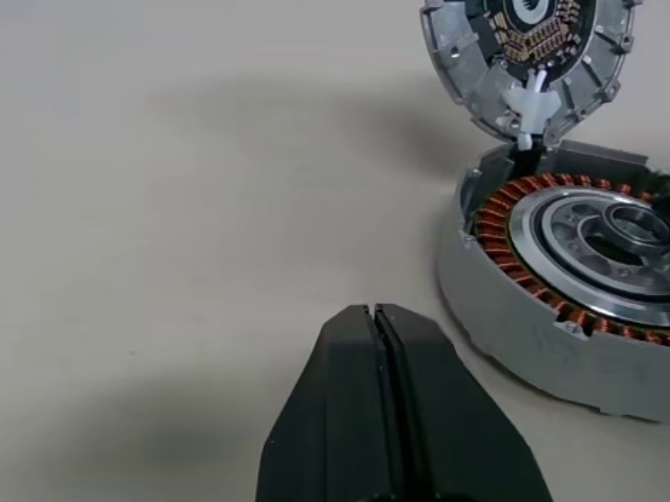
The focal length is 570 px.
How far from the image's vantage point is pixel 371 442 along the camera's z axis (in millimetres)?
61

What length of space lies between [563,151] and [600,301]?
2.64 inches

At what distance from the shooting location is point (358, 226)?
0.607 ft

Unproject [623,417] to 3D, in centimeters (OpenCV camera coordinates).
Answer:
(7.2, 4.1, 13.8)

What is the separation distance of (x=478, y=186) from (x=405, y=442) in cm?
11.9

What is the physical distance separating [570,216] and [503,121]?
36mm

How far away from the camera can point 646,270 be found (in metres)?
0.144

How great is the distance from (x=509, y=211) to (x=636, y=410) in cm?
6.2

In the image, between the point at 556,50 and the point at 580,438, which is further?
the point at 556,50

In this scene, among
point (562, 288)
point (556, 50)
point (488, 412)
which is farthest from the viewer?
point (556, 50)

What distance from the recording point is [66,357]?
0.132 metres

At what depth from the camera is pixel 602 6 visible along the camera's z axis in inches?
7.53

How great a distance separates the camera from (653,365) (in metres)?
0.120

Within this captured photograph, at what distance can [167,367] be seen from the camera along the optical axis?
0.133m

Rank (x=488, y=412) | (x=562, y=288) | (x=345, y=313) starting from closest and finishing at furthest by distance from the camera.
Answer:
(x=488, y=412) < (x=345, y=313) < (x=562, y=288)

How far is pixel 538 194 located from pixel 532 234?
0.022m

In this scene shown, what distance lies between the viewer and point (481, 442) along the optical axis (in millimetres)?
63

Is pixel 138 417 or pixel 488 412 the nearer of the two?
pixel 488 412

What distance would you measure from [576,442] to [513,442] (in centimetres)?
8.0

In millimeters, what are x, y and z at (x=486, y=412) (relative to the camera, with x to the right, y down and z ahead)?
(18, 19, 67)

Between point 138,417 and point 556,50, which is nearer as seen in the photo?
point 138,417

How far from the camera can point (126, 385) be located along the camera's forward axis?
0.419ft

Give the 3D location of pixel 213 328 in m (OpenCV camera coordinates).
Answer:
(-0.031, 0.020, 0.144)
